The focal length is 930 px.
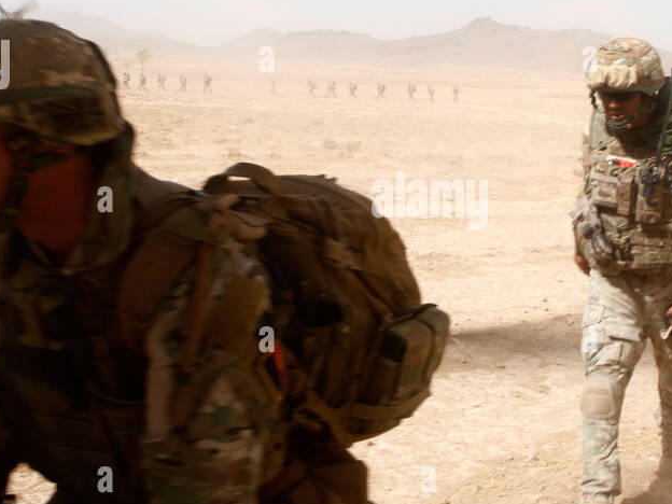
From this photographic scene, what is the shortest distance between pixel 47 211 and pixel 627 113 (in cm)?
299

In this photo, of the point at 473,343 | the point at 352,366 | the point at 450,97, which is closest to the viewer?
the point at 352,366

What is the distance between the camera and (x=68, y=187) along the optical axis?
193 centimetres

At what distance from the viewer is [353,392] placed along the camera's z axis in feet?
7.32

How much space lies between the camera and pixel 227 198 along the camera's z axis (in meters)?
2.02

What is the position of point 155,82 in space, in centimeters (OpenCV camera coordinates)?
(-873, -830, 4680)

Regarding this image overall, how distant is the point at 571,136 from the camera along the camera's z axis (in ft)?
91.5

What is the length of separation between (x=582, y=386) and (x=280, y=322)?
4979 millimetres

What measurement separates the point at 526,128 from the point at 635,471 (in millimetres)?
26106

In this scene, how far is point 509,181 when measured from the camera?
1801 cm

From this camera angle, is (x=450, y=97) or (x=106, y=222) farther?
(x=450, y=97)

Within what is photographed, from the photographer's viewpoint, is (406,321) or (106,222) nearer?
(106,222)

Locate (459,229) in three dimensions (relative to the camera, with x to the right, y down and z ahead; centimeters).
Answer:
(171, -31, 1279)

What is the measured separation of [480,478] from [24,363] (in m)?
3.51

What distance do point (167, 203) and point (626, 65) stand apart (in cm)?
279

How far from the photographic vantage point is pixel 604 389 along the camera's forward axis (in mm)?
4149

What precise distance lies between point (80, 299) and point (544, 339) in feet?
20.5

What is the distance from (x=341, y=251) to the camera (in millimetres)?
2140

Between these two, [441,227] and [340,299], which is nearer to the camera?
[340,299]

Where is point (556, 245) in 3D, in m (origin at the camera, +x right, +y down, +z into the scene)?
(2.86, -0.09, 11.90)

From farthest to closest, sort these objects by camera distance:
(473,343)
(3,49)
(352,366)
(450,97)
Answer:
(450,97), (473,343), (352,366), (3,49)

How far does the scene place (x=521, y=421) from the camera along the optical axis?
596cm

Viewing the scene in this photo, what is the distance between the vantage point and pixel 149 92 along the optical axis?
118 ft
